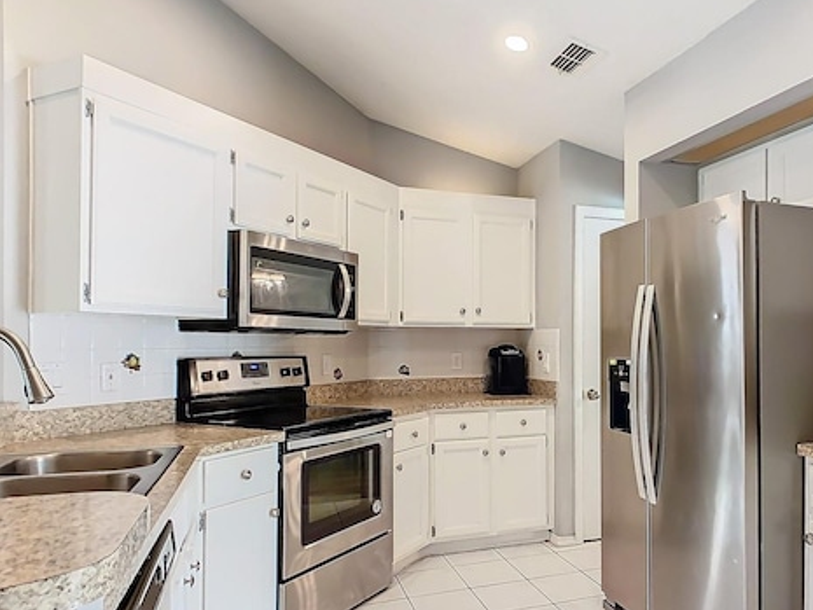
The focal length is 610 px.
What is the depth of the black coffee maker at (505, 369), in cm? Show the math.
Edge pixels: (507, 343), (507, 395)
Real size: about 34.4 cm
Size in pixels = 395 - 343 = 52 px
Distance = focal length * real size / size in pixels = 610 * 34.4 / 52 = 403.5 cm
